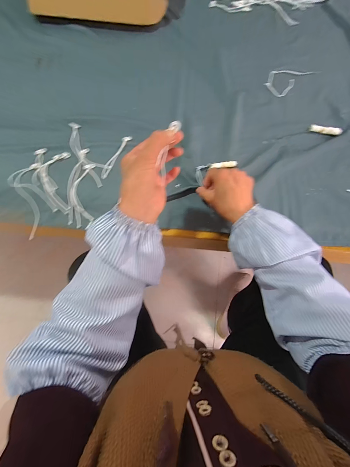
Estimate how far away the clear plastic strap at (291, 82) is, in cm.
57.0
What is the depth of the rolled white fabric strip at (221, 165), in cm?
46.9
